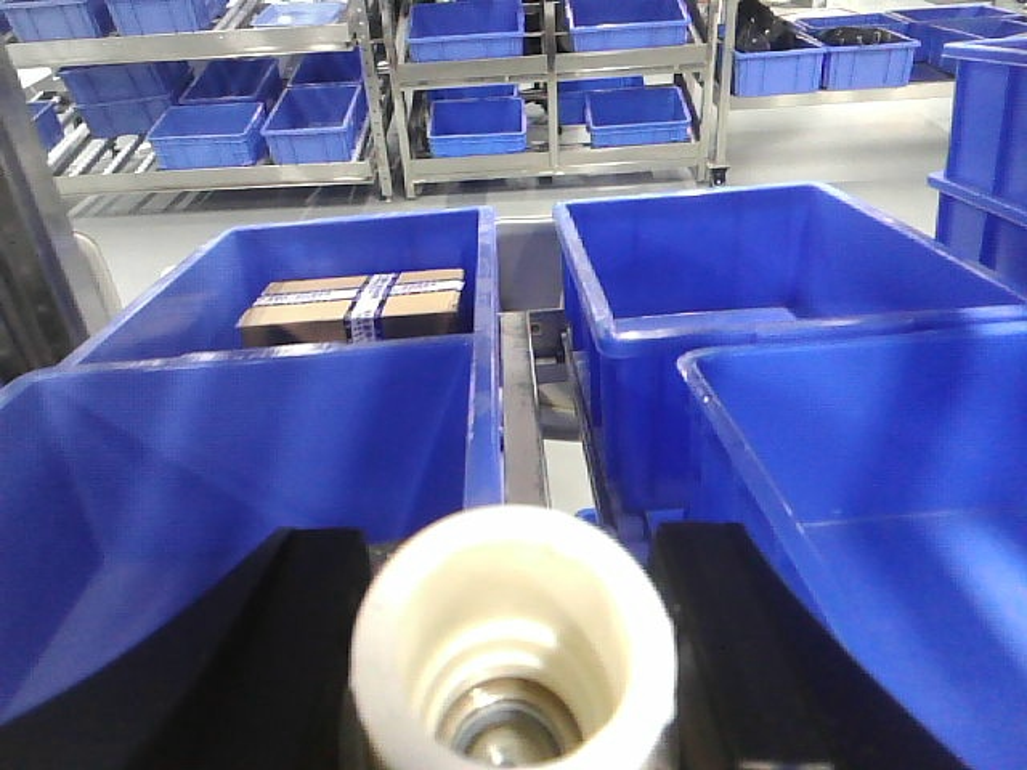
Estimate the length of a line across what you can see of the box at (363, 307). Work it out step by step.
Actual span ≈ 23.5 cm
Endpoints: (240, 318), (460, 300)
Span in the image = √((460 - 240)² + (318 - 300)²) = 221 px
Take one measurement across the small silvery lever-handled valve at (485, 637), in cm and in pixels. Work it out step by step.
Actual span ≈ 3.5 cm
Endpoints: (353, 637), (673, 637)
Span in the image = 673 - 353 = 320 px
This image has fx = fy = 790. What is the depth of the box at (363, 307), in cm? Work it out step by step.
Depth = focal length · actual span / span in the image = 790 · 23.5 / 221 = 84.0 cm
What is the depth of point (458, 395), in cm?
59.2
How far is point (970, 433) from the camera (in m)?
0.57
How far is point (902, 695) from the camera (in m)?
0.46
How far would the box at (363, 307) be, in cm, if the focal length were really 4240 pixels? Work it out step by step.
Depth = focal length · actual span / span in the image = 4240 · 23.5 / 221 = 450.9 cm
